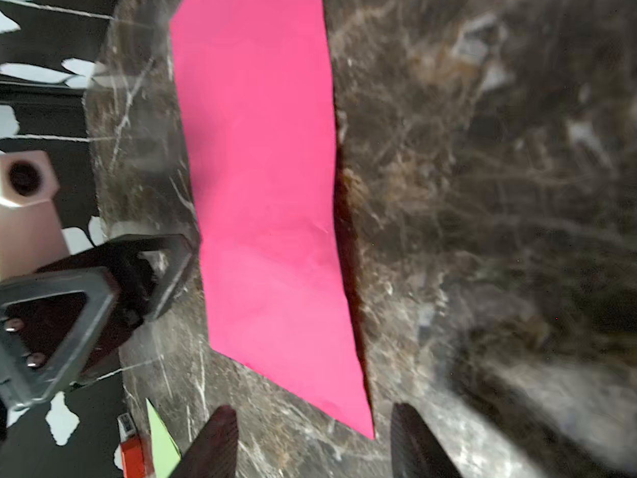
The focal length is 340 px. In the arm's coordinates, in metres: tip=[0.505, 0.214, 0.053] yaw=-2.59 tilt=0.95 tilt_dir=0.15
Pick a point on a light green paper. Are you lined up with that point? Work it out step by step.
Light green paper: pixel (166, 450)
Spot straight below the gripper: (389, 374)
Offset right in the image ≈ -0.331 m
Offset up in the image ≈ -0.251 m
Image right, in the arm's axes = (cos(yaw), sin(yaw)) = (cos(-2.59), sin(-2.59)) = (-0.852, -0.524)
Image up, in the arm's axes = (-sin(yaw), cos(yaw)) = (0.524, -0.852)
Move = offset right · image right + offset up · image up = -0.331 · (-0.852, -0.524) + (-0.251) · (0.524, -0.852) = (0.150, 0.387) m
New position = tip + move = (0.505, 0.214) + (0.150, 0.387) = (0.655, 0.601) m
Distance to move = √(0.150² + 0.387²) = 0.415 m
Lined up (within 0.02 m)? 0.415 ≥ 0.02, so no
